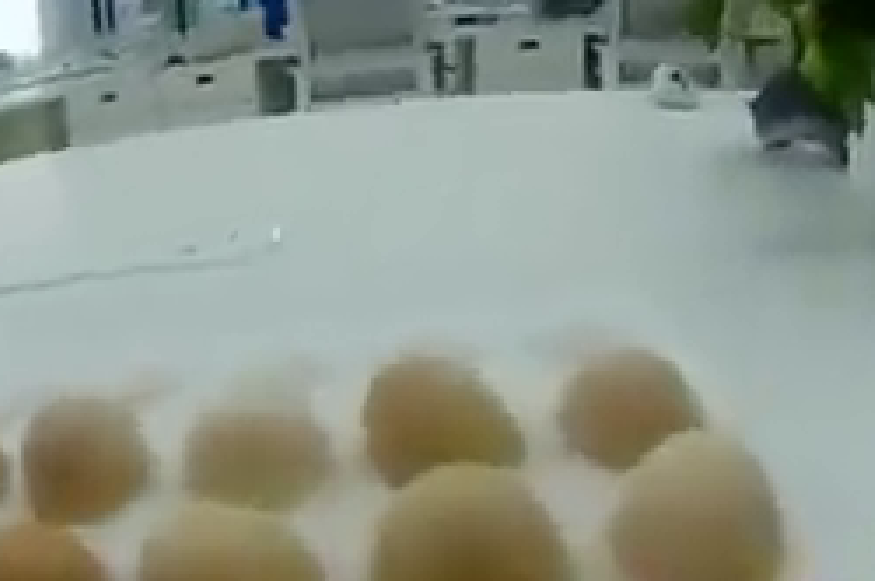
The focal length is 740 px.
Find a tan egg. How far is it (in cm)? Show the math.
Location: (470, 558)
Endpoints: (372, 558), (568, 558)
Size in the image = 568 - 372 = 196 px
Actual size ≈ 4.0 cm
Distance from the camera = focal length · actual size / size in the image = 740 · 4.0 / 196 = 15.1 cm
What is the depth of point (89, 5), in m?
5.411
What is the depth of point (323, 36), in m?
2.330
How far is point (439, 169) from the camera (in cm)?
61.7
